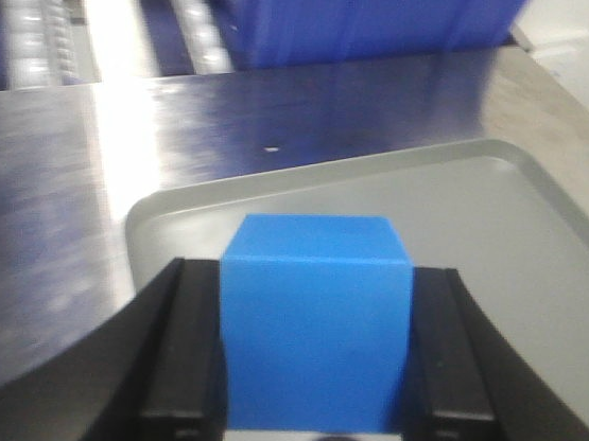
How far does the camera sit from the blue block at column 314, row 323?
9.7 centimeters.
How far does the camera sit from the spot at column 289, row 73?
50.8 centimeters.
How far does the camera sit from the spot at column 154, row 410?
7.6 centimeters.
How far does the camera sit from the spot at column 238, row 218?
37.8 centimeters.
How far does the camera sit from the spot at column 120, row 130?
42.3 centimeters.
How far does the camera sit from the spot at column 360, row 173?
42.0 centimeters.
